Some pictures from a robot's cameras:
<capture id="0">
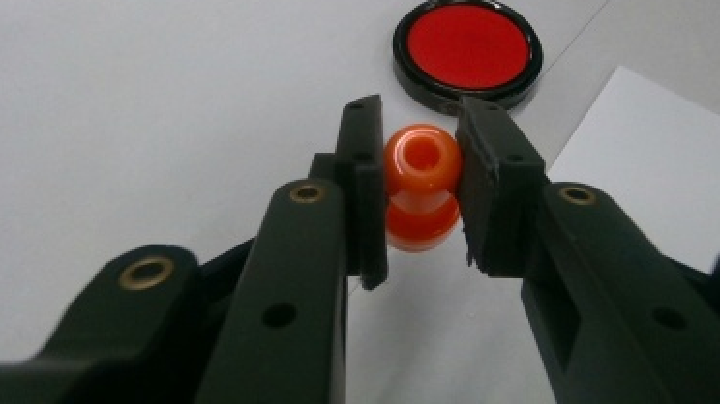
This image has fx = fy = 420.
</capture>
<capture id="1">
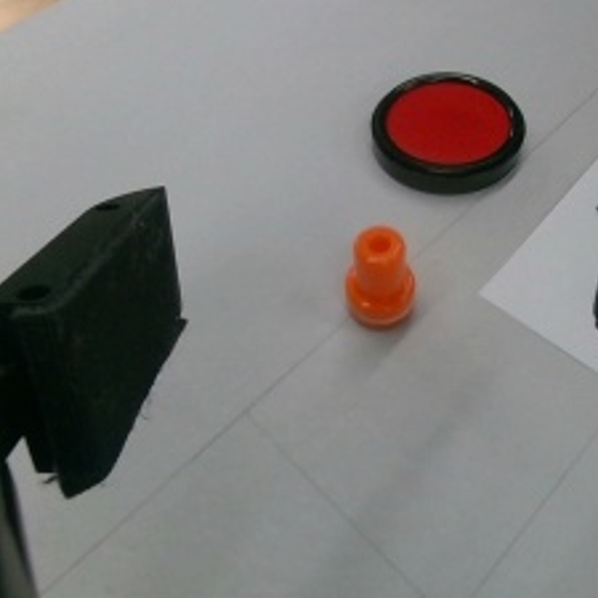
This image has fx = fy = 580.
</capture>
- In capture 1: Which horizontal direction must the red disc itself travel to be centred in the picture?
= left
